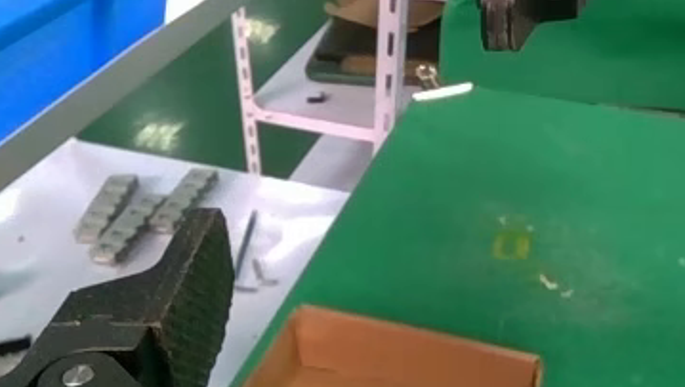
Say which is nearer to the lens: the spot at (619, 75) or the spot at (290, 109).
The spot at (619, 75).
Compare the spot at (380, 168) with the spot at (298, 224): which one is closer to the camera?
The spot at (380, 168).
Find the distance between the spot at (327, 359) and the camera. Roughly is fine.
Approximately 62 centimeters.
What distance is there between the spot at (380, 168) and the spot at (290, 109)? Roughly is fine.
Approximately 100 centimeters.
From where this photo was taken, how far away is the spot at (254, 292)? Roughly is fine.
Approximately 87 centimeters.
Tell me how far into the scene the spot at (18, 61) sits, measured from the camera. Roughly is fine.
Approximately 34 centimeters.
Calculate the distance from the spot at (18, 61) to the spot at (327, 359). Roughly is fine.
Approximately 34 centimeters.
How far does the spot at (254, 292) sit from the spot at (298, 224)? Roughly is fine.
Approximately 13 centimeters.
